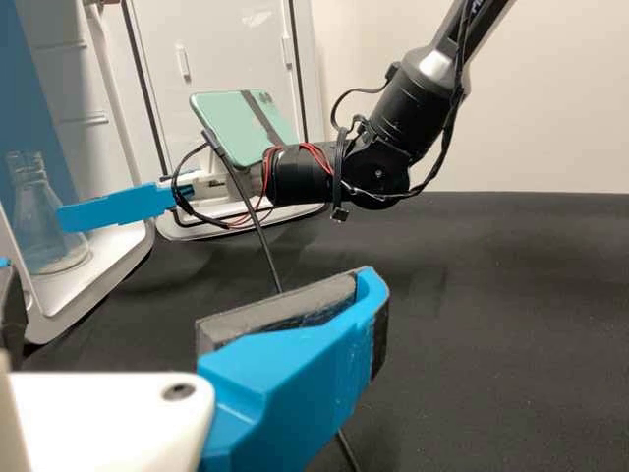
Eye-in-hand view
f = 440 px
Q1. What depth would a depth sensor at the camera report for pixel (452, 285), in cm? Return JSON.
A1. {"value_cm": 46.3}

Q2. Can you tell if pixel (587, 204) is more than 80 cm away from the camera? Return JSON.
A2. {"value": false}

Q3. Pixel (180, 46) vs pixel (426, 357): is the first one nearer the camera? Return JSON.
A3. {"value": false}

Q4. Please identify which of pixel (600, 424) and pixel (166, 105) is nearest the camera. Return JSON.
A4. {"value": "pixel (600, 424)"}

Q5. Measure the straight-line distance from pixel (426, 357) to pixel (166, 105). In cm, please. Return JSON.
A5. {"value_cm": 47.1}

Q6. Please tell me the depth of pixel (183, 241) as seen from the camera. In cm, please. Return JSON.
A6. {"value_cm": 65.6}

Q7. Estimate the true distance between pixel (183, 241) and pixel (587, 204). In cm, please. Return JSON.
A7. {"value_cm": 58.6}

